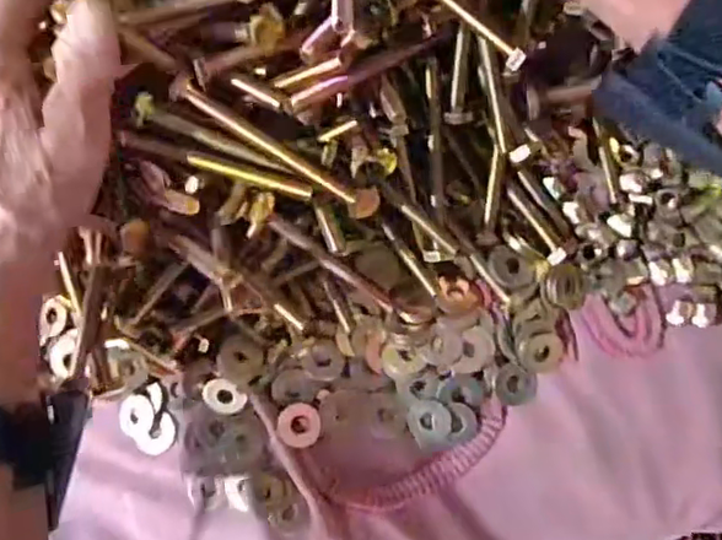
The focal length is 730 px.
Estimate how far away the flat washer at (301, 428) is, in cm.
41.6
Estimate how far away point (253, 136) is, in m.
0.348
